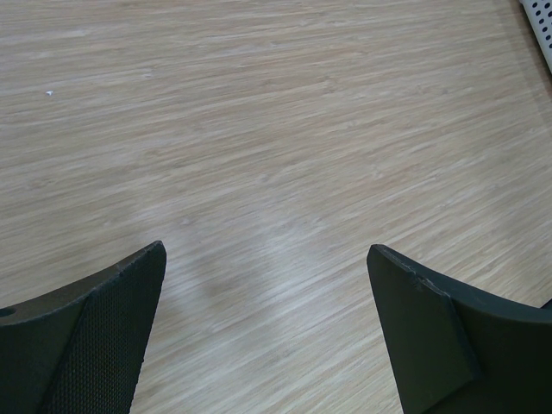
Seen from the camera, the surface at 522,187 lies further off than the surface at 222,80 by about 4 inches.
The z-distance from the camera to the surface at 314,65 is 12 inches.
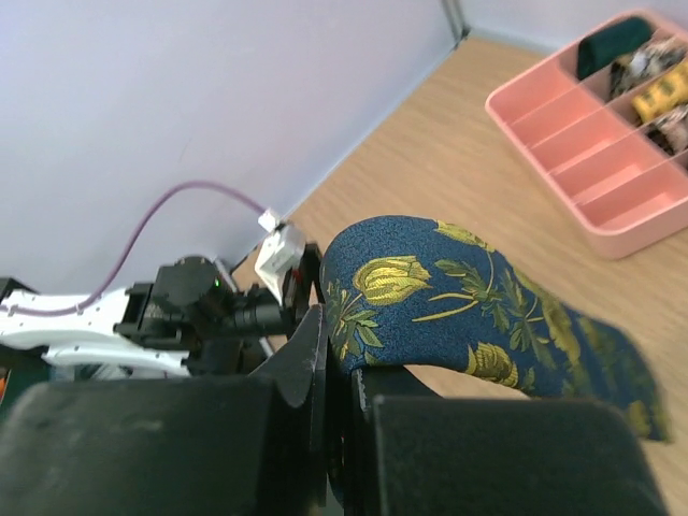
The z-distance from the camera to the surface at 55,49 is 23 inches.
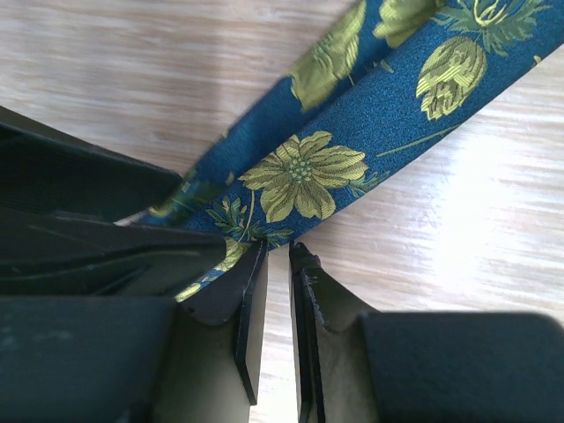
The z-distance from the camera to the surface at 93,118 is 6 inches.
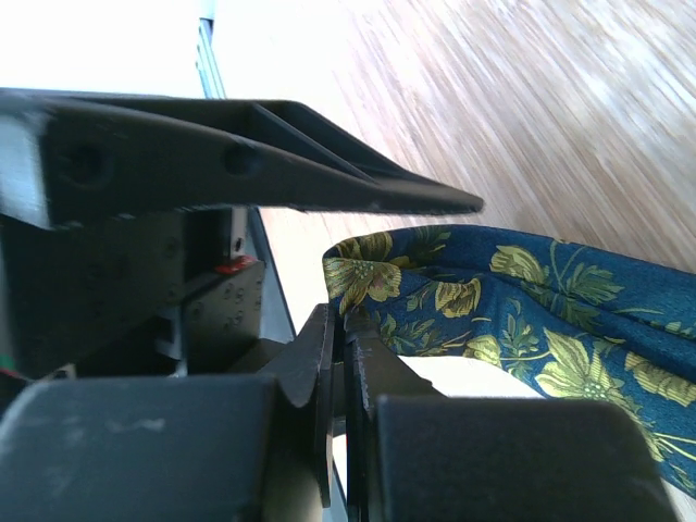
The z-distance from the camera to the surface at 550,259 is 6 inches.
